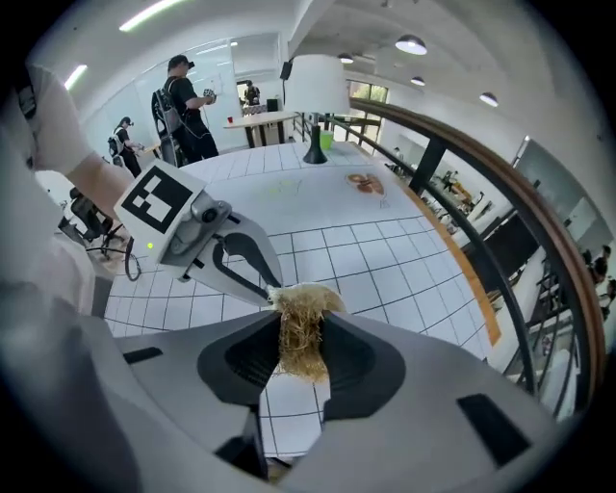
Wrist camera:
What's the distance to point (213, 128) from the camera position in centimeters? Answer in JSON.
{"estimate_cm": 258.9}
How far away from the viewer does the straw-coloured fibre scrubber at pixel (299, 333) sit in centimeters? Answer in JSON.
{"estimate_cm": 8.7}
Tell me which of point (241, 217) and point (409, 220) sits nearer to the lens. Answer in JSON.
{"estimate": "point (241, 217)"}
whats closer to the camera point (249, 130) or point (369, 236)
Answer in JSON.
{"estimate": "point (369, 236)"}
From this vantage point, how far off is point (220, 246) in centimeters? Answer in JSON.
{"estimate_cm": 15.9}
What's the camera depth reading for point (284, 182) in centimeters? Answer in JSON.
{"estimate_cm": 45.0}
